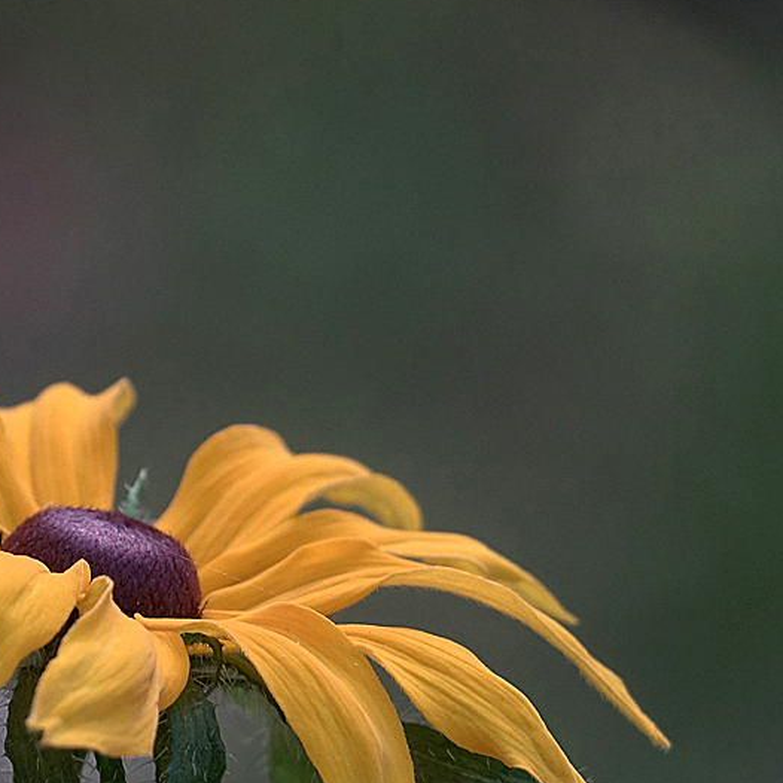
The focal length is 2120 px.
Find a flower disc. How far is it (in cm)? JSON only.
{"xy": [113, 557], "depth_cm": 15.1}
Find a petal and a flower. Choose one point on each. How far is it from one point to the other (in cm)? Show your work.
Petal: pixel (380, 538), depth: about 16.6 cm
Flower: pixel (139, 575), depth: about 15.1 cm
Gap in the image plane: about 1.9 cm
Depth gap = 16.6 - 15.1 = 1.5 cm
Total distance = sqrt(gap in the image plane^2 + depth gap^2) = sqrt(1.9^2 + 1.5^2) = 2.4 cm
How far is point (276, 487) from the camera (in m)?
0.174
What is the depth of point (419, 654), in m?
0.145
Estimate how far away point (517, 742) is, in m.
0.139
